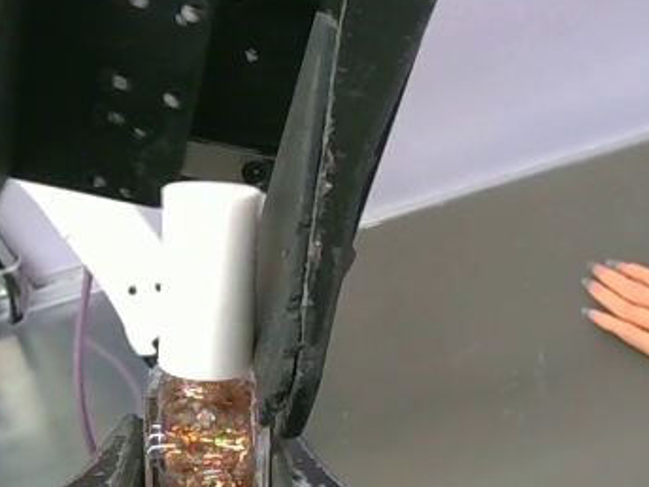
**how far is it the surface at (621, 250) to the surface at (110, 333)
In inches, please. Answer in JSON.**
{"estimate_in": 20.1}

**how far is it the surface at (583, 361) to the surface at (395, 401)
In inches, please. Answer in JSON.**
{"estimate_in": 6.1}

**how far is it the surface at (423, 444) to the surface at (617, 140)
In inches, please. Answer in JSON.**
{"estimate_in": 16.4}

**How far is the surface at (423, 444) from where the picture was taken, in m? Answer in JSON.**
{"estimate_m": 0.593}

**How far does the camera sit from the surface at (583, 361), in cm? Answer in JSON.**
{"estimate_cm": 61.9}

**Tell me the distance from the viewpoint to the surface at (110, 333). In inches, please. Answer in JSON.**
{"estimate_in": 30.8}

